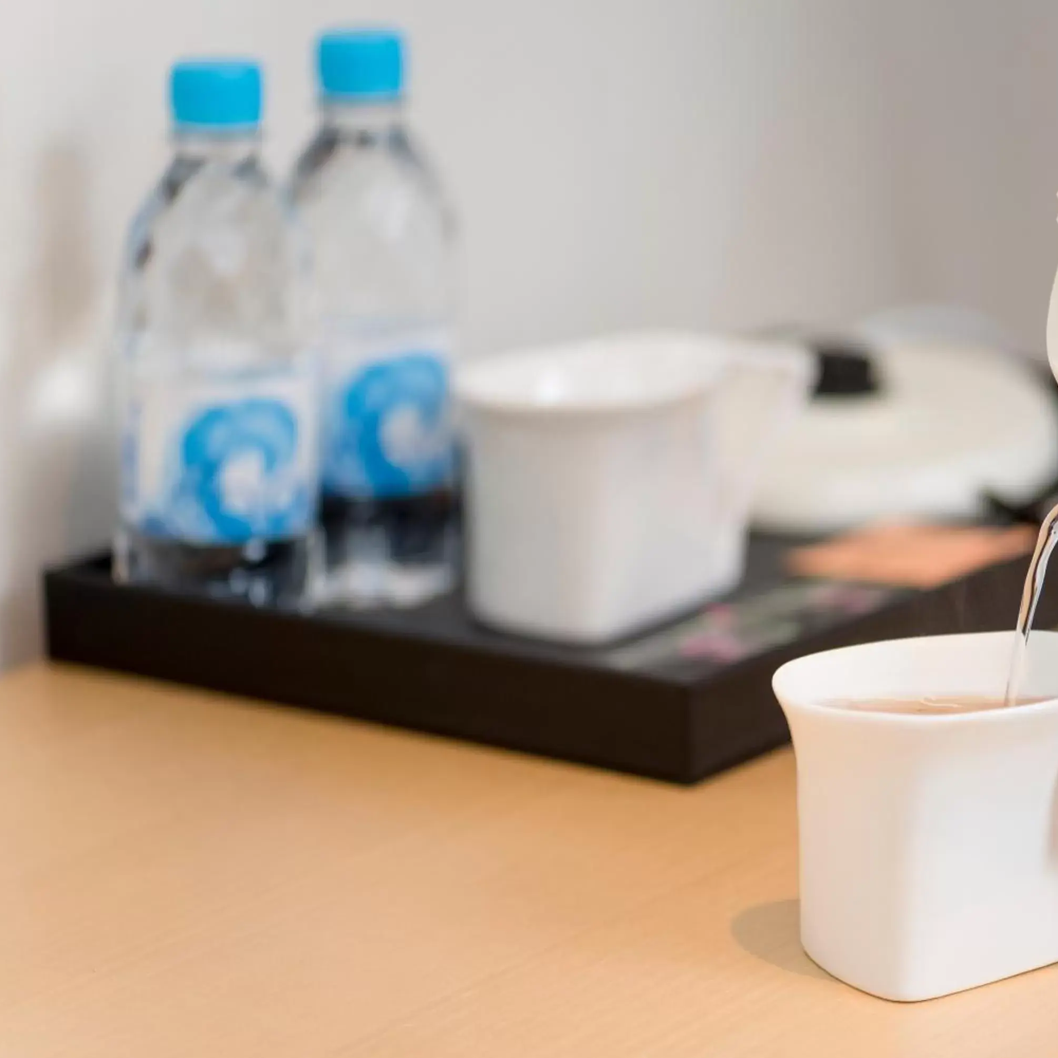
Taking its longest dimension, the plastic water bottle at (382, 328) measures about 19.1 centimeters.
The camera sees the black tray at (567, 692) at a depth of 89.7 centimeters.
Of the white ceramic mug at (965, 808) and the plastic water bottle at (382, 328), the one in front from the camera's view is the white ceramic mug.
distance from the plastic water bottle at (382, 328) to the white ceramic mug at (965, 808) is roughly 36.7 centimeters
